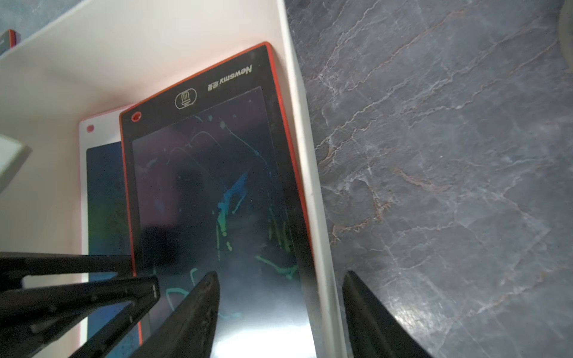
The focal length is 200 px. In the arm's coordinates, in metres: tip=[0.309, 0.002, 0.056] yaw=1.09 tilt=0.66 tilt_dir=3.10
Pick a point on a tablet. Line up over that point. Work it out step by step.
Tablet: at (215, 199)
Going straight down, the gripper lands at: (298, 269)
Offset right in the picture ≈ -0.059 m
Offset up in the picture ≈ 0.039 m
Picture right, in the arm's axes = (cos(yaw), sin(yaw)) = (cos(1.09), sin(1.09)) = (0.462, 0.887)
Picture up, in the arm's axes = (-sin(yaw), cos(yaw)) = (-0.887, 0.462)
Move = offset right · picture right + offset up · picture up = -0.059 · (0.462, 0.887) + 0.039 · (-0.887, 0.462) = (-0.062, -0.034) m
Target = tip + move = (0.309, 0.002) + (-0.062, -0.034) = (0.247, -0.032) m
Length of the move = √((-0.062)² + (-0.034)²) = 0.071 m
Lined up to begin with (within 0.02 m)? 0.071 ≥ 0.02, so no
